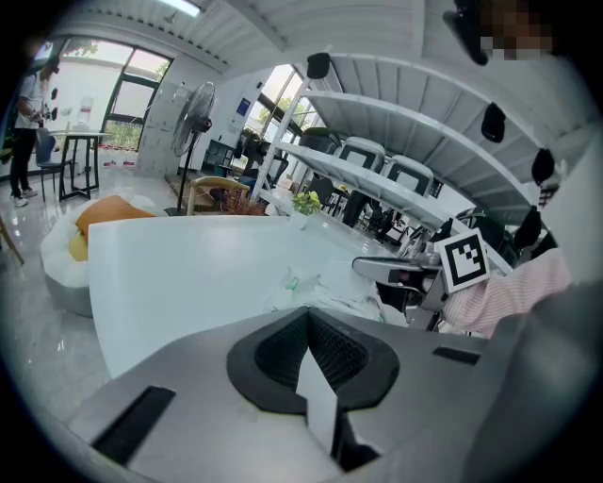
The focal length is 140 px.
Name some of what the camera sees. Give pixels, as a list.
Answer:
- pack (311, 288)

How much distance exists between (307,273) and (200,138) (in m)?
3.866

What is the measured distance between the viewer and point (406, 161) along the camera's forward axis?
655 mm

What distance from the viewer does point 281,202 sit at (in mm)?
909

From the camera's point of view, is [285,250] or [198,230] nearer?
[198,230]

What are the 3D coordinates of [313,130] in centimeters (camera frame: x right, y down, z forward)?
(6.7, -79.9, 89.7)

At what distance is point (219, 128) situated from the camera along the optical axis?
8.895ft

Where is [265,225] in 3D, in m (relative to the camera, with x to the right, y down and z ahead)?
(-0.124, -0.042, 0.443)

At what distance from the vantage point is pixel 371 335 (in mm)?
63

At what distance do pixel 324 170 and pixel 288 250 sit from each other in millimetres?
926

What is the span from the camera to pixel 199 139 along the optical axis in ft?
7.671

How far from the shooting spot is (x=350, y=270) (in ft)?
0.745

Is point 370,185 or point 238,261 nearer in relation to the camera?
point 238,261

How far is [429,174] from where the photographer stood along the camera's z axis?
604 millimetres

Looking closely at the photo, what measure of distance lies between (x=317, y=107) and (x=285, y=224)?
1028 mm

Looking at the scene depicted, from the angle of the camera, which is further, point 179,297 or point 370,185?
point 370,185

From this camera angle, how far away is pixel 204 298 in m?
0.151

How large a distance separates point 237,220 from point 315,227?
0.447 meters
